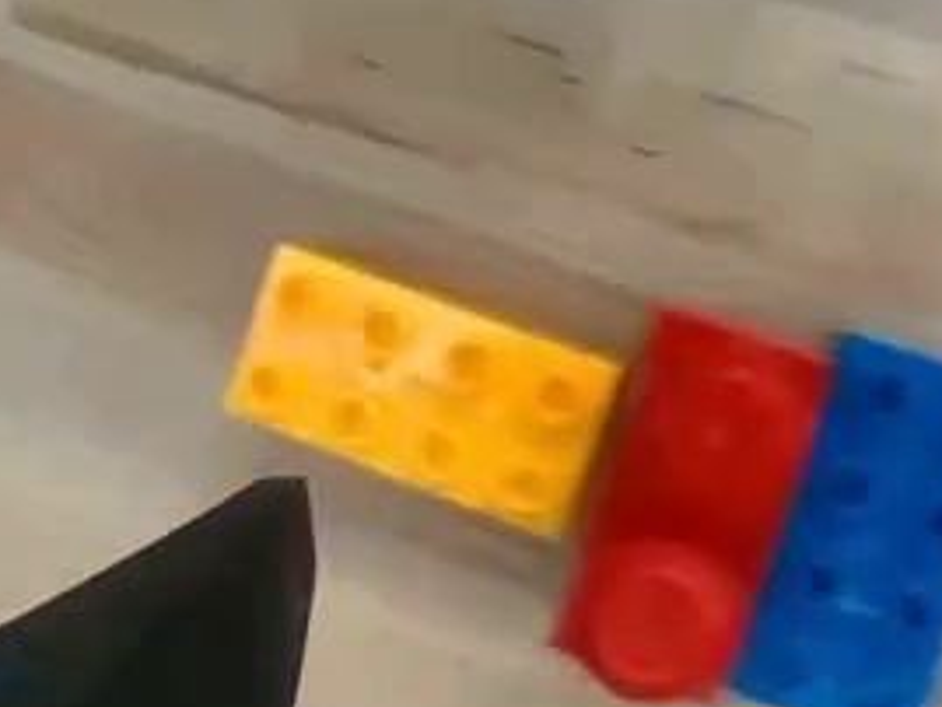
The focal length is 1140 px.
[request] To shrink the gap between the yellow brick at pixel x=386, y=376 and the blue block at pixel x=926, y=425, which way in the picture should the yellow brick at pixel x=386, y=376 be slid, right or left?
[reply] right
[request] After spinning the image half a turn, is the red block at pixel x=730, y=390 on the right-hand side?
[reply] no
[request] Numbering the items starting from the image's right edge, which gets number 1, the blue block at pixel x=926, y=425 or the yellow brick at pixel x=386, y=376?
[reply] the blue block
